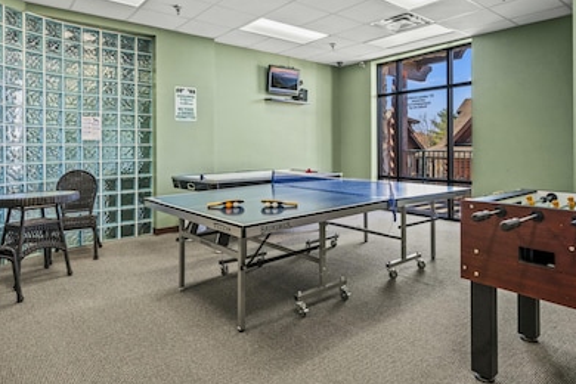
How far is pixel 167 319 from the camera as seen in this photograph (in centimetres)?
280

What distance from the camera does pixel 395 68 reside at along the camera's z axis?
6864 millimetres

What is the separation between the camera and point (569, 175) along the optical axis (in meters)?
4.67

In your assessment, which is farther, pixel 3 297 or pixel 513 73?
pixel 513 73

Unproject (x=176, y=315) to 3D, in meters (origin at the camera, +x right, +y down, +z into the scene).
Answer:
(-0.79, 0.86, 2.87)

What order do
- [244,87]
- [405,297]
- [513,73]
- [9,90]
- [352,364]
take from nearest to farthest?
[352,364] → [405,297] → [9,90] → [513,73] → [244,87]

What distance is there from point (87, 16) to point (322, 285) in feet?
13.6

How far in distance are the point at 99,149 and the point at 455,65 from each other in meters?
5.39

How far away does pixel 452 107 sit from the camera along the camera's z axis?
5928mm

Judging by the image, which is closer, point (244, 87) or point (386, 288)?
point (386, 288)

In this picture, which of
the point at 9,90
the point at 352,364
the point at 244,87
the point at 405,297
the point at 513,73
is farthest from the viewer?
the point at 244,87

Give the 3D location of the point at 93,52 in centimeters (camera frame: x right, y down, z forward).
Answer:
(-241, -175, 463)

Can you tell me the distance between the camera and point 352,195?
11.0 ft

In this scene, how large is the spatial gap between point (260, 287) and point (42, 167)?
295 centimetres

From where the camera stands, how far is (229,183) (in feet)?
15.5

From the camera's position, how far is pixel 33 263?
414cm

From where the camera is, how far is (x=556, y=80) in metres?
4.64

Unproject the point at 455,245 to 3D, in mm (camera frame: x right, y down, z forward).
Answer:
(2002, 618, 4619)

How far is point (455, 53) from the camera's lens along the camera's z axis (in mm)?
5932

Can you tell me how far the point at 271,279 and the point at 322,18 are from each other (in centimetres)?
317

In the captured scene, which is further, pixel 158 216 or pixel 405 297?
pixel 158 216

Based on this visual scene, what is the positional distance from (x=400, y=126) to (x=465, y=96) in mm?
1344

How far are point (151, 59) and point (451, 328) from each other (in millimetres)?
4718
